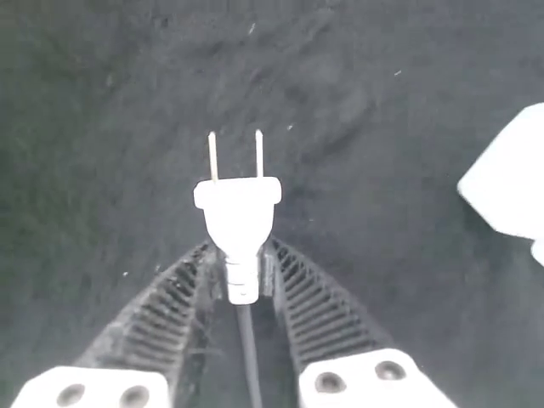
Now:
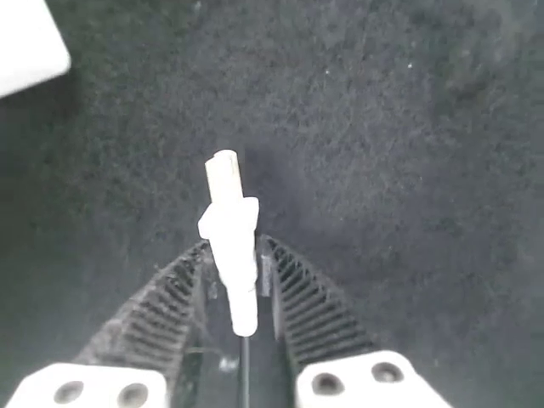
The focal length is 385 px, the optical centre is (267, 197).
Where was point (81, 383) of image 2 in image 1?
on the gripper
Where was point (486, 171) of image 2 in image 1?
[359, 214]
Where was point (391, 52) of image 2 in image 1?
[273, 117]
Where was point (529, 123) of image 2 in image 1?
[389, 175]
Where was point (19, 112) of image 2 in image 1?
out of view
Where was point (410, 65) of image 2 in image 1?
[289, 128]
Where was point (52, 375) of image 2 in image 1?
on the gripper
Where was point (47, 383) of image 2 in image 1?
on the gripper
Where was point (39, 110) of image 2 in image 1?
out of view
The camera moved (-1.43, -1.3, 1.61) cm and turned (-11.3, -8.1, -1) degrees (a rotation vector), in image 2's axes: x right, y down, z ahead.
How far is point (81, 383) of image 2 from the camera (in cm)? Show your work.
Match in image 1: it moves with the camera, so can't triangulate
Estimated depth ≈ 7.2 cm
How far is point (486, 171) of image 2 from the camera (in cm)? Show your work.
Match in image 1: (359, 214)
Lens distortion: small
Without the rotation = (359, 214) rotated by (11.3, 8.1, 1) degrees = (421, 139)
Disparity in x = 421 − 486 = -65 px
Pixels from centre = 421 − 267 = 154 px
Depth = (focal length × move right − pixels from centre × move ahead) ÷ disparity = (385 × (-1.43) − 154 × 1.61) ÷ (-65) = (-550.55 − 247.94) ÷ (-65) = -798.49 ÷ (-65) = 12.3 cm
